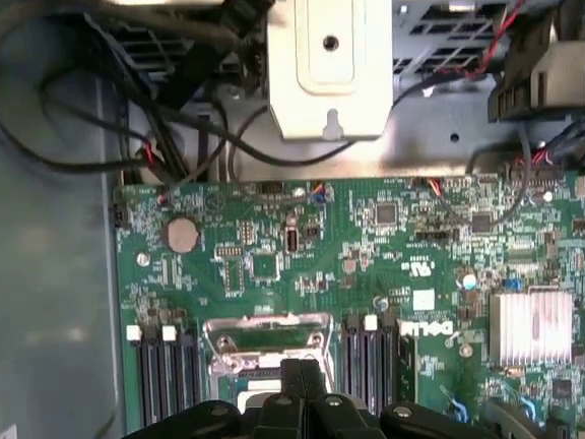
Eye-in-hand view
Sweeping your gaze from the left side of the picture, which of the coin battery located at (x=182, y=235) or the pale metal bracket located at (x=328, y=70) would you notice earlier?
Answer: the coin battery
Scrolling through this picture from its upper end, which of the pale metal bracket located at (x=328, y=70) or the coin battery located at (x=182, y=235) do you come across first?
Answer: the pale metal bracket
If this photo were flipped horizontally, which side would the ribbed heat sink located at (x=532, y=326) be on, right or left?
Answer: left
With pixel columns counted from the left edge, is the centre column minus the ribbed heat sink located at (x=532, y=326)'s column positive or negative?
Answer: negative
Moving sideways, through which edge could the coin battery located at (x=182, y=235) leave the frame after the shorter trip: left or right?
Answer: left
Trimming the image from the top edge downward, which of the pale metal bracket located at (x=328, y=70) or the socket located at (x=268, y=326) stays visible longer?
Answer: the socket
